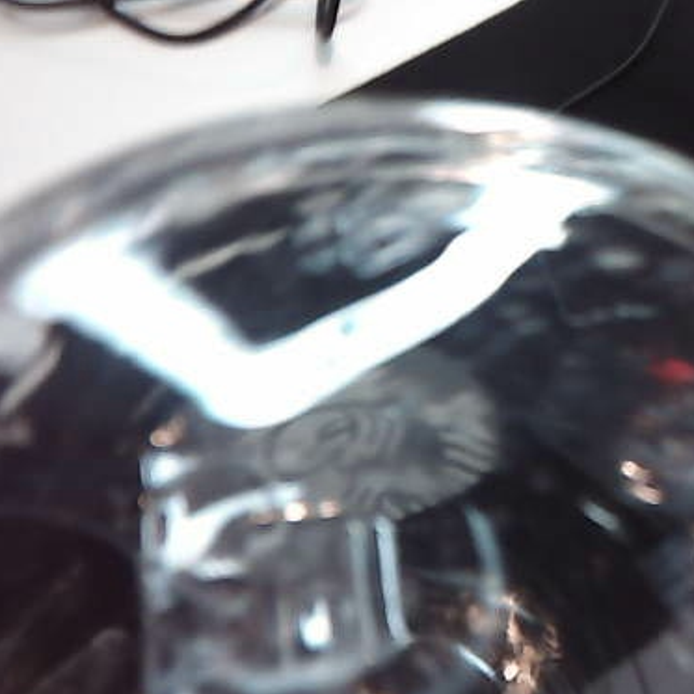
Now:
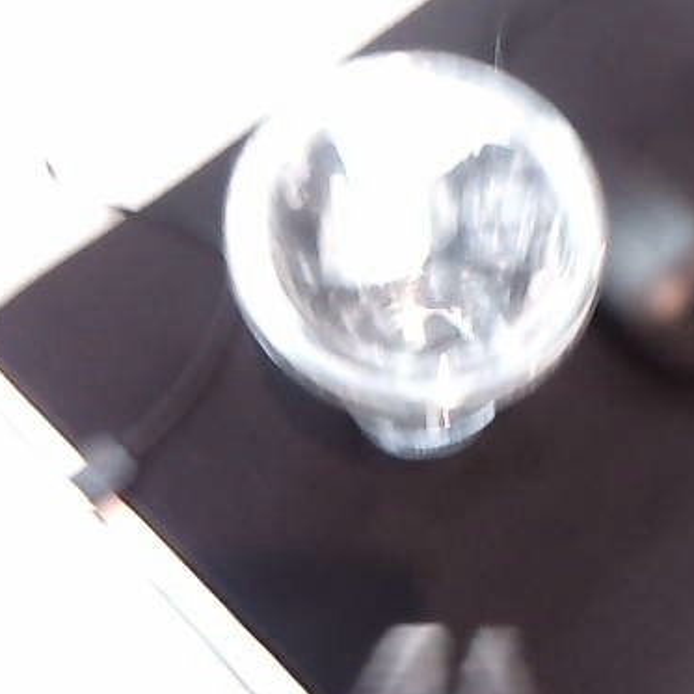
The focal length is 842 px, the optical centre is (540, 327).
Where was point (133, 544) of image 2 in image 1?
out of view
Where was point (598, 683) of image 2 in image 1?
out of view
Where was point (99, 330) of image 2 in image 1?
out of view
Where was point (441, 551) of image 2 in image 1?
out of view
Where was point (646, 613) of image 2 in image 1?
out of view
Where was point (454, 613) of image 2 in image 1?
out of view
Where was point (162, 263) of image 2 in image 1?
out of view
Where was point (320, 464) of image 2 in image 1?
out of view
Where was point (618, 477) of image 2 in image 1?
out of view
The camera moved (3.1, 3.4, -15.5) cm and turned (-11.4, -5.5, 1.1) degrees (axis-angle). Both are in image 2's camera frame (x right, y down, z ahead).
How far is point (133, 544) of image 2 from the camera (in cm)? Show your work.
Same point in image 1: out of view, so can't triangulate
Depth ~ 27.6 cm
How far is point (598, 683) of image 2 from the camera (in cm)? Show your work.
Same point in image 1: out of view, so can't triangulate
Depth ~ 27.8 cm
